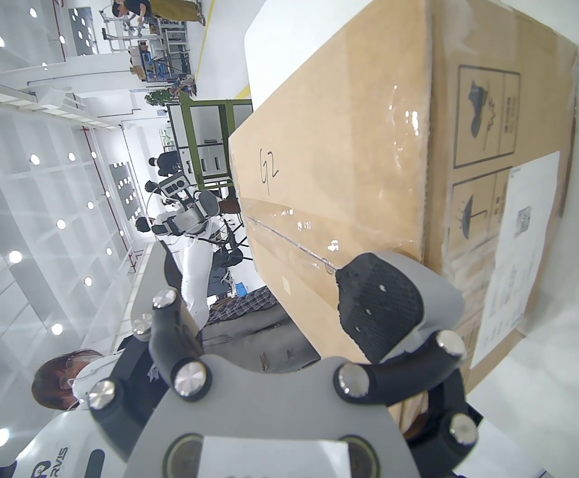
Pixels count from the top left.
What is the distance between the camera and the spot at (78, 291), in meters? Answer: 5.275 m from the camera.
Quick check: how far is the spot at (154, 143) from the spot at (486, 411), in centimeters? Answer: roughly 763.6 cm
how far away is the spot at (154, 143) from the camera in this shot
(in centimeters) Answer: Roughly 617.3 cm.
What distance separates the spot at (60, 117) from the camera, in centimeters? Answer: The camera is 550.3 cm from the spot at (60, 117).
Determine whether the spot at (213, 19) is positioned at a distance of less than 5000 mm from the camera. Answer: Yes.
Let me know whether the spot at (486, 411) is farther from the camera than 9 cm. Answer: Yes.
